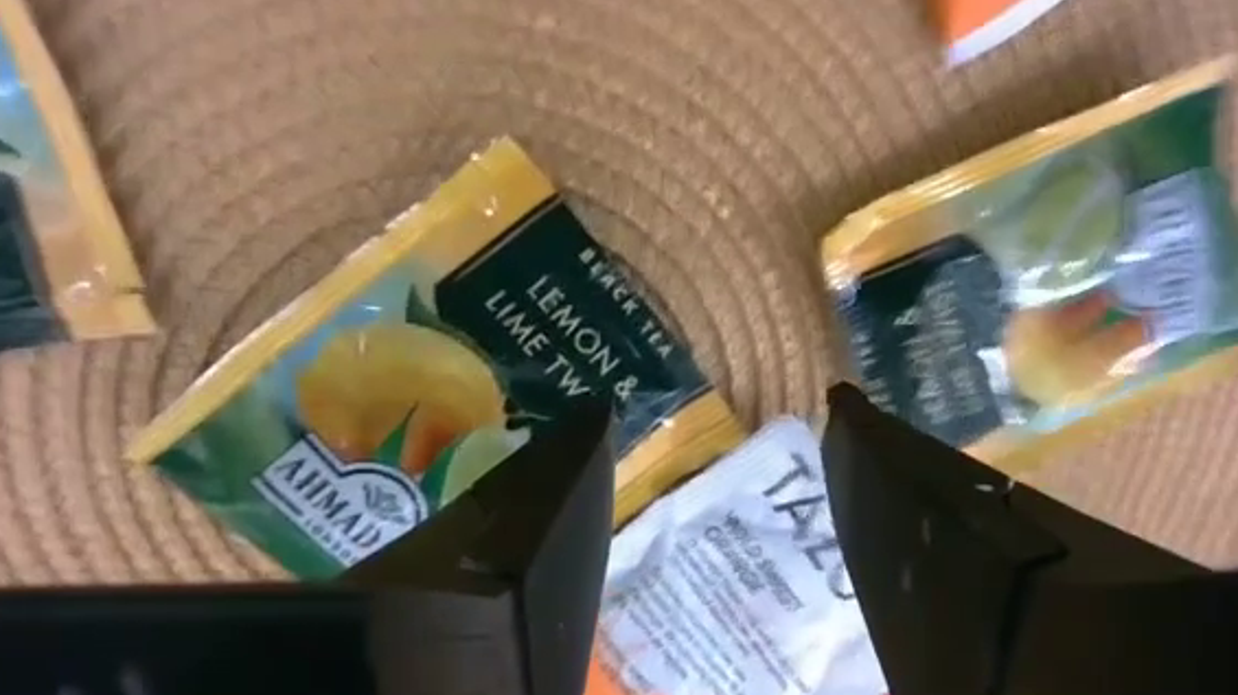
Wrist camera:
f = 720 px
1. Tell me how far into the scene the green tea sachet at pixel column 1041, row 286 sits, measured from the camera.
Close to 135 mm.
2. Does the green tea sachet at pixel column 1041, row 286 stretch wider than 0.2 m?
no
